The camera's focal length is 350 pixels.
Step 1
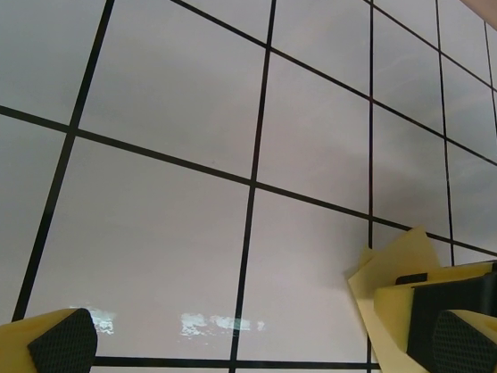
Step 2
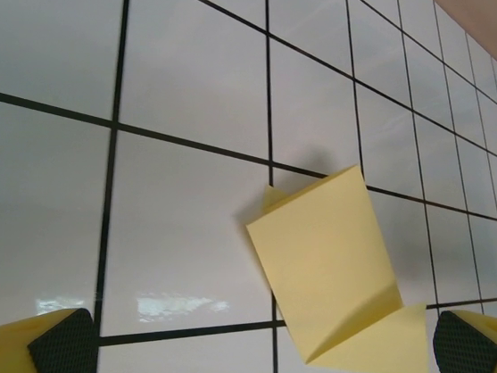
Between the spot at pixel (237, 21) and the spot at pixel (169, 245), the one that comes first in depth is the spot at pixel (169, 245).
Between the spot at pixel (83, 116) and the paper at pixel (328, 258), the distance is 6.4 inches.
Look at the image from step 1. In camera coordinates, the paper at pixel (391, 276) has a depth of 9.8 inches.
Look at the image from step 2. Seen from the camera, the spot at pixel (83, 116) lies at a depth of 6.6 inches.
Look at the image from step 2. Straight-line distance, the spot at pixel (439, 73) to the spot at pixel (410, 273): 10.9 inches.
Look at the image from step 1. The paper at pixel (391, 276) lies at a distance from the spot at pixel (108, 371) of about 7.6 inches.
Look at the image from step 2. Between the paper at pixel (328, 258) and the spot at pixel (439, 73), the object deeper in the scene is the spot at pixel (439, 73).
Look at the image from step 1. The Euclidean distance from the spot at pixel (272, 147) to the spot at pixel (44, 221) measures 5.2 inches.
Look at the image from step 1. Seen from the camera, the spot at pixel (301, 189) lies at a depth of 9.0 inches.
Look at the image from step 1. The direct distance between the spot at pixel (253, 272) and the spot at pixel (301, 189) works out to 2.5 inches.
